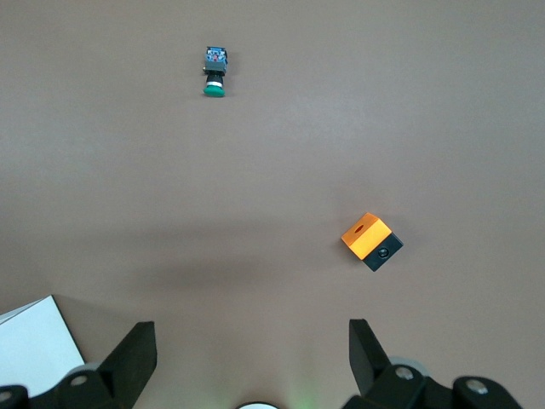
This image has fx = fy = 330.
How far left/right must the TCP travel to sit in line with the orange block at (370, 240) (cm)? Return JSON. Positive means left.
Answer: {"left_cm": -17.9}
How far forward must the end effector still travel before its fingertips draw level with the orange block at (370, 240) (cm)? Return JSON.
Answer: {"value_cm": 39.3}
